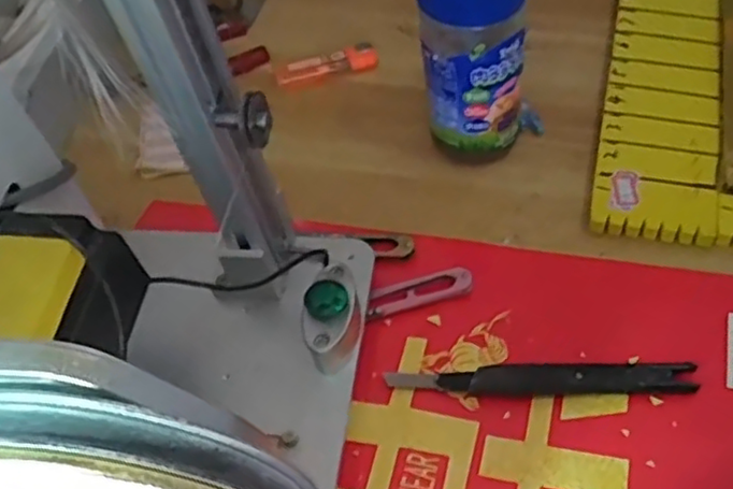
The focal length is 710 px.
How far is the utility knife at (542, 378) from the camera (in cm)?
40.0
